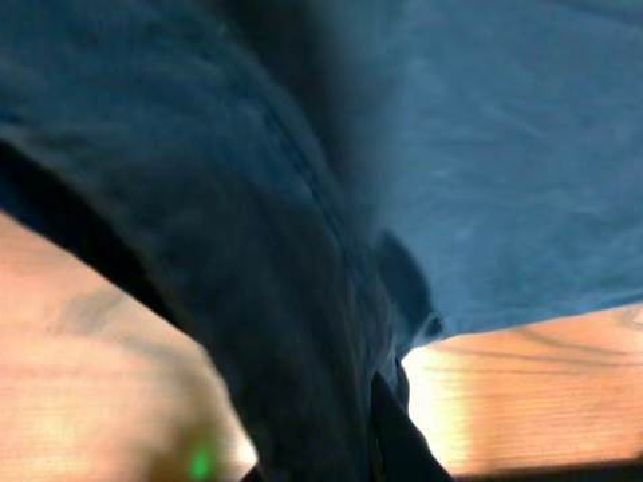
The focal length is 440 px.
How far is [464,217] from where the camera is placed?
0.939 feet

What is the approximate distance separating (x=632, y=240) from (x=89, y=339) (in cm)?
38.4

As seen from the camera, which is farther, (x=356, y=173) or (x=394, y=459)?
(x=356, y=173)

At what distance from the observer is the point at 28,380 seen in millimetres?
292

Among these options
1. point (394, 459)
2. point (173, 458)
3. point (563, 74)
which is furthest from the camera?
point (173, 458)

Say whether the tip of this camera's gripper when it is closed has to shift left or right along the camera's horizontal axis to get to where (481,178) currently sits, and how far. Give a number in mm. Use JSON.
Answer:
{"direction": "right", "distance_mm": 100}

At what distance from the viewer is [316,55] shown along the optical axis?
0.242 metres

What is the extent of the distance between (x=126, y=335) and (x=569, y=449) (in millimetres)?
379

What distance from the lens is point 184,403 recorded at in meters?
0.311

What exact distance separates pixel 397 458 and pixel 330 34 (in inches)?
8.97

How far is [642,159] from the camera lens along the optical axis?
283 mm

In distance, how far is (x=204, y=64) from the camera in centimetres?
23.5

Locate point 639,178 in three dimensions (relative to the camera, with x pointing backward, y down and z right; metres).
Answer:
(-0.288, -0.044, 0.222)

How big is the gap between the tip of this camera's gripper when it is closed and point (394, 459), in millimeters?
35

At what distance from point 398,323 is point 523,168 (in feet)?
0.441

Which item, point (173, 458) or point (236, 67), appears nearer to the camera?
point (236, 67)

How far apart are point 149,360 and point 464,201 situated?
0.235m

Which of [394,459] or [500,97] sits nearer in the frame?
[394,459]

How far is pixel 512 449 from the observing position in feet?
1.196

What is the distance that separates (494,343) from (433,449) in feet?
0.349

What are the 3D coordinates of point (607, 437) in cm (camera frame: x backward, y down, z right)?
(-37.3, 17.7, 25.8)

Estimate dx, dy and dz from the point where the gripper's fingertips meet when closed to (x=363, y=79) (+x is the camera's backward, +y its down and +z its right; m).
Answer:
(-0.153, -0.126, 0.020)

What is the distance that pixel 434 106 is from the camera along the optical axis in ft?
0.846

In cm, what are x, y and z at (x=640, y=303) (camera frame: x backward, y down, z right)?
(-32.5, 4.9, 25.2)

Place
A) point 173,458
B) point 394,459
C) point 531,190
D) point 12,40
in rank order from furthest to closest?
point 173,458 > point 531,190 > point 12,40 > point 394,459

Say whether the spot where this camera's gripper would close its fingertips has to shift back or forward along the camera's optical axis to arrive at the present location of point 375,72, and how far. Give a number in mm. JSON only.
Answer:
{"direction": "forward", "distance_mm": 152}

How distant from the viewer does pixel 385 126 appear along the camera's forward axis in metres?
0.260
